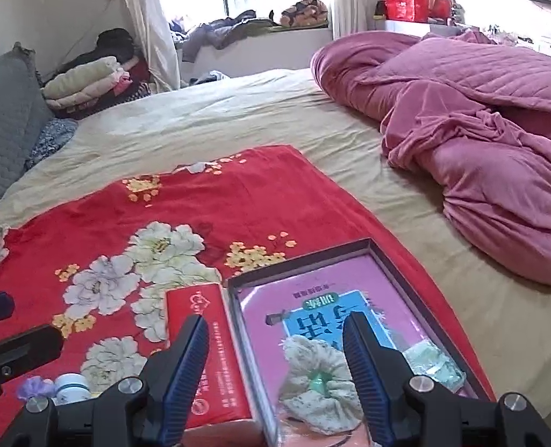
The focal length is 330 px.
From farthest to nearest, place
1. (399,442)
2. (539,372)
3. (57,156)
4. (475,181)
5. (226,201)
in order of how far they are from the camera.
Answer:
1. (57,156)
2. (226,201)
3. (475,181)
4. (539,372)
5. (399,442)

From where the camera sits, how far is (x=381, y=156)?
0.80 metres

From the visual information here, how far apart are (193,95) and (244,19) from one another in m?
1.74

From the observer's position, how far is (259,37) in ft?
8.75

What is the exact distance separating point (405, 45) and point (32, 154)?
1.66 metres

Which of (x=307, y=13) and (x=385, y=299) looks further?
(x=307, y=13)

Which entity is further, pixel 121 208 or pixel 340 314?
pixel 121 208

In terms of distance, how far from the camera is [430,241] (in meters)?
0.51

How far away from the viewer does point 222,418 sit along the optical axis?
0.25 metres

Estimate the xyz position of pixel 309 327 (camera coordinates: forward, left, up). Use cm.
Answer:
(40.5, -4.3, -13.2)

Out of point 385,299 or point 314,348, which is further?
point 385,299

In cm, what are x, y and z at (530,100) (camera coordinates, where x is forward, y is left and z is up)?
(53.6, -56.6, 28.1)

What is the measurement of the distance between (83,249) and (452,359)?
0.68m

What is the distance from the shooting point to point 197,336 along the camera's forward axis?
0.11m

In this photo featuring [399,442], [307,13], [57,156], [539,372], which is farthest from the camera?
[307,13]

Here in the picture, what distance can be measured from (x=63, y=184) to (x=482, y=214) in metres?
1.12

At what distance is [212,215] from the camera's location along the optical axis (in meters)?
0.64

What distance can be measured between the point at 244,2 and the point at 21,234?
3373mm

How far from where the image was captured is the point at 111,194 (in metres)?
0.71

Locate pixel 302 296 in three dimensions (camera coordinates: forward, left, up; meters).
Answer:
(0.447, -0.038, -0.101)

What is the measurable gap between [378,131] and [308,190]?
0.40 meters

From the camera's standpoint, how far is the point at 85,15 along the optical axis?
2.02 m

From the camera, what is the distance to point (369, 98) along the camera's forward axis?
35.84 inches
